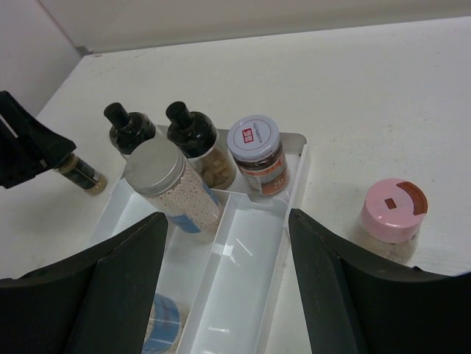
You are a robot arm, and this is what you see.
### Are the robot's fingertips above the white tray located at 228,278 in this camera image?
yes

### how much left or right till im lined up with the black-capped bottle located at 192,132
4.5 centimetres to the left

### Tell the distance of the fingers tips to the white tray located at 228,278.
22.2 centimetres

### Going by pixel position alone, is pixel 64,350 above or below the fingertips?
below

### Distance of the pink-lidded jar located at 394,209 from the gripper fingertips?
15.7 centimetres

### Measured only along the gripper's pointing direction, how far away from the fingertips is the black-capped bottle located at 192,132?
17.8 centimetres

